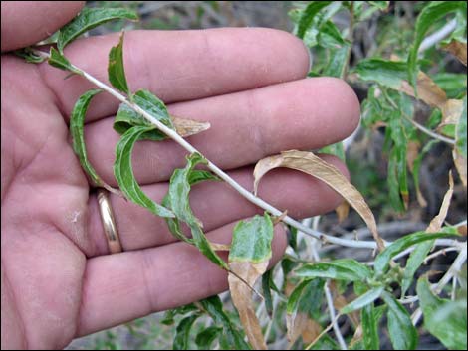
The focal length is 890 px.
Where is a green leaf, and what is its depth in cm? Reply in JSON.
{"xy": [185, 209], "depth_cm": 24.8}
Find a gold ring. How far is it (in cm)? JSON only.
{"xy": [109, 222], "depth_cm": 28.1}
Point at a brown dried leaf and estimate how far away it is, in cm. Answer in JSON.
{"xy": [323, 175], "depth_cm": 26.4}
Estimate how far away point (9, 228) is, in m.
0.269
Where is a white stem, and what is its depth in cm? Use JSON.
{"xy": [225, 176], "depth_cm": 26.4}
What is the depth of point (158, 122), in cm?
26.2
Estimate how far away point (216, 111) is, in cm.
27.8
